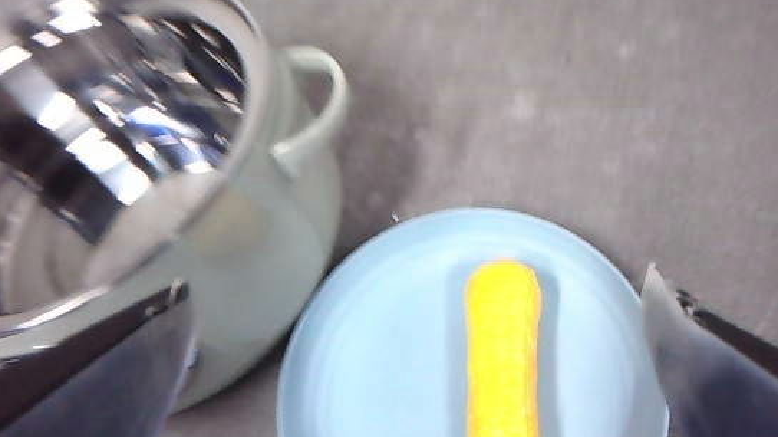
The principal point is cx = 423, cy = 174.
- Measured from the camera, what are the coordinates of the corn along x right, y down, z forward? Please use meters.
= 0.042, 0.061, 0.340
